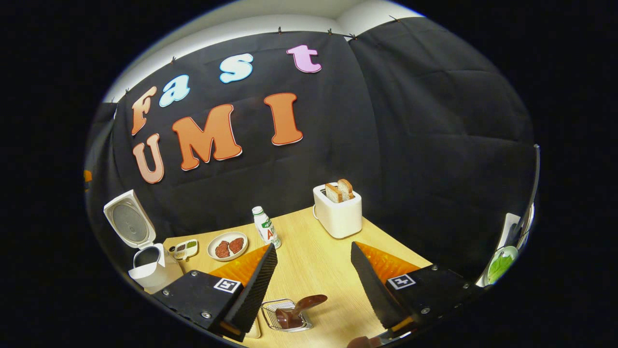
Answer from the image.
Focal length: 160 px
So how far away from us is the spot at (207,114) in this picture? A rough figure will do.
54 centimetres, roughly.
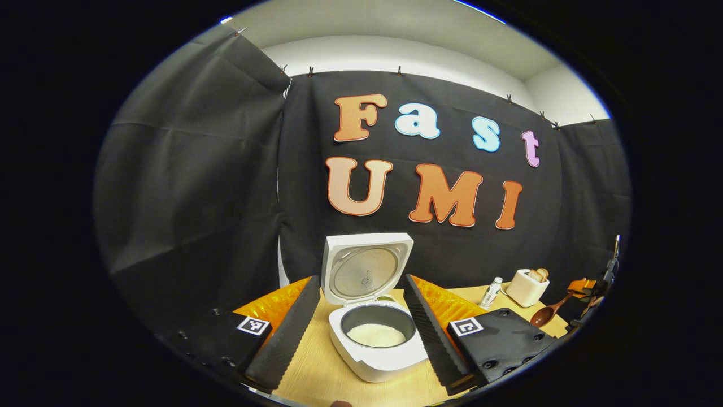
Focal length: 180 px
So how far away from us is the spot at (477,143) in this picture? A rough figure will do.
71 centimetres, roughly.
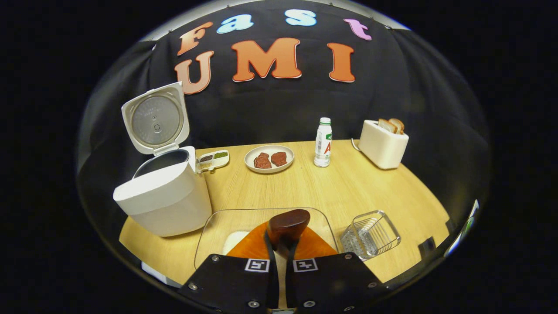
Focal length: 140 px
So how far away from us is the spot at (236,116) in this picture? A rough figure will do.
69 centimetres, roughly.
